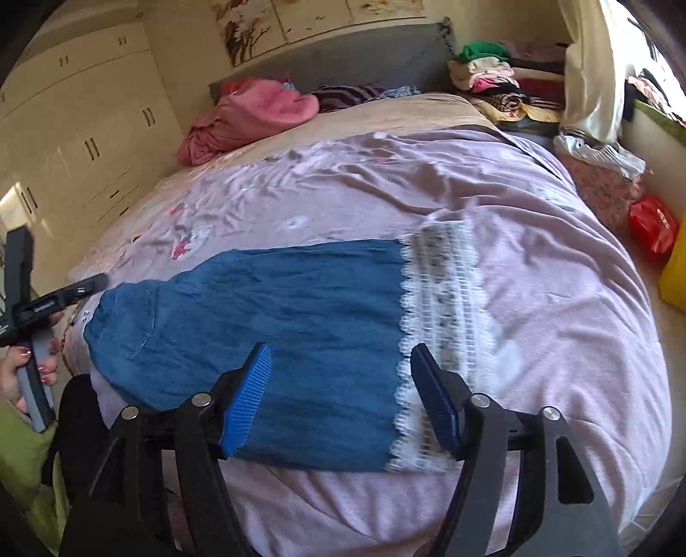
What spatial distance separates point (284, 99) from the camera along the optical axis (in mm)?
1263

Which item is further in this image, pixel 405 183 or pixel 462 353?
pixel 405 183

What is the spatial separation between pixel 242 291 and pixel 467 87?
1.708 meters

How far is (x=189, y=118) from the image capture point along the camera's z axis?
2178mm

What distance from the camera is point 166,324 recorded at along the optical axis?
0.860 ft

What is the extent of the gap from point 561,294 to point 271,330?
10.49 inches

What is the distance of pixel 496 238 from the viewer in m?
0.233

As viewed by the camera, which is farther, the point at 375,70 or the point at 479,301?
the point at 375,70

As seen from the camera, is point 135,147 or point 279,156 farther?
point 135,147

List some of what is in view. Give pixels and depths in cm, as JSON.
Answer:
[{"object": "bed", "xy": [558, 300], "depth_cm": 17.2}]

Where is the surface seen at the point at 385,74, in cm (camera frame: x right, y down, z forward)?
(33.3, -153.7, 148.5)

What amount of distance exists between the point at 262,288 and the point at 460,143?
1.526 ft

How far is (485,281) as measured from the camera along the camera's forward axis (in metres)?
0.214

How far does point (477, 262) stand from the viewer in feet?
0.744

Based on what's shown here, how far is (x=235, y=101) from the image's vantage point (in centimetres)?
108.6

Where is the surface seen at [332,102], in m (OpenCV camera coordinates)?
(-0.050, -1.140, 1.398)

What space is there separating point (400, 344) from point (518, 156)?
462 mm

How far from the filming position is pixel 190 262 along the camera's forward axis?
378mm
